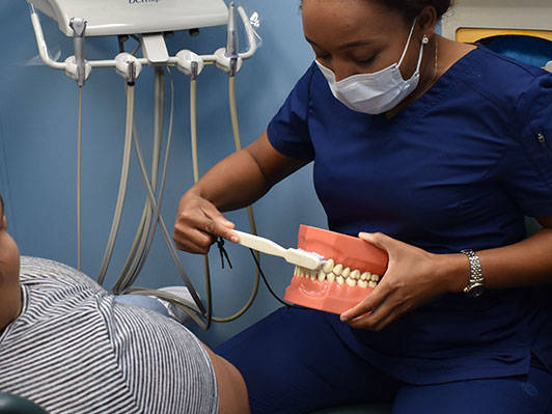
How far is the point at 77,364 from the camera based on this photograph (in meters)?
0.90

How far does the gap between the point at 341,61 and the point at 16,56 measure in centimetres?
127

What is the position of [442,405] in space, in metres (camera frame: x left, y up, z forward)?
(-0.24, -0.29, 1.38)

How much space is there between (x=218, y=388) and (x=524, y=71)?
0.66 meters

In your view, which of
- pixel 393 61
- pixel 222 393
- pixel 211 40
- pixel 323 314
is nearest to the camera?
pixel 222 393

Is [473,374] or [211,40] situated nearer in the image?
[473,374]

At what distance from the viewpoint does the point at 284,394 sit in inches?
59.9

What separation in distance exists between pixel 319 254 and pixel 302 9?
35 centimetres

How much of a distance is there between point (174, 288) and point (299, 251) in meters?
0.89

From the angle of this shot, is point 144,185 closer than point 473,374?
No

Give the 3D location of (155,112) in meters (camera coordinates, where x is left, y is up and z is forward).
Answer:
(0.27, 0.21, 2.10)

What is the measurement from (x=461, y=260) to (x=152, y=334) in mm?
537

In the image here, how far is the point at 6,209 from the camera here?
263 cm

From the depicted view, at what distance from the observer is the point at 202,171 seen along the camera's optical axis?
85.0 inches

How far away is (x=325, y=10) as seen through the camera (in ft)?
4.40

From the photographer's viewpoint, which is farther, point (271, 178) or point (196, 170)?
point (196, 170)

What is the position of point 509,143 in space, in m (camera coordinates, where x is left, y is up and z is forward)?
(-0.33, 0.09, 1.38)

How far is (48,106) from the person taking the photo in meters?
2.39

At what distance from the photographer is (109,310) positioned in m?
0.99

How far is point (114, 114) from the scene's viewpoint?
2.24 metres

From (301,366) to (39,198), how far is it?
123 cm

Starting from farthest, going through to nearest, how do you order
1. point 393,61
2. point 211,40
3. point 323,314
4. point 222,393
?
1. point 211,40
2. point 323,314
3. point 393,61
4. point 222,393

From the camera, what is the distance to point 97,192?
2382mm
